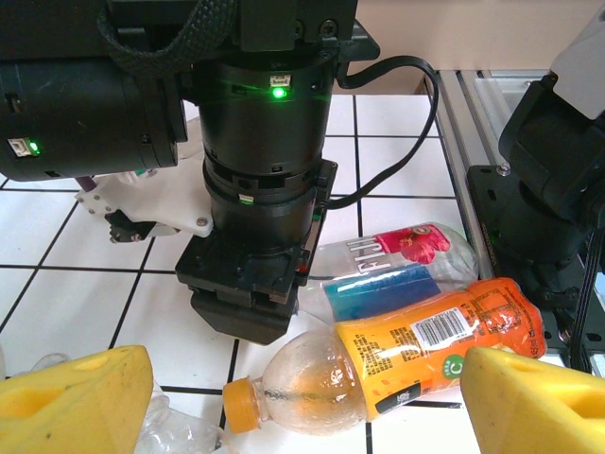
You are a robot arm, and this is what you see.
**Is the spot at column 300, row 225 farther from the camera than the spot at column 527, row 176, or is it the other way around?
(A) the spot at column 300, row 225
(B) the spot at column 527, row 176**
B

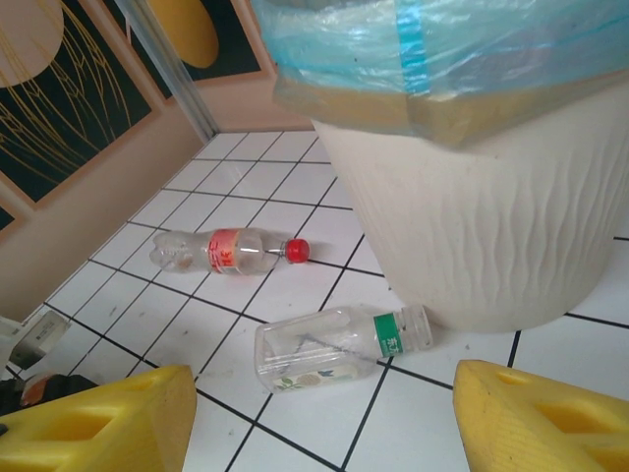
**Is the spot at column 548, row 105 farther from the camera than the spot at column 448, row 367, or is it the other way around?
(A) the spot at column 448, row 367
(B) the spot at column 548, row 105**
A

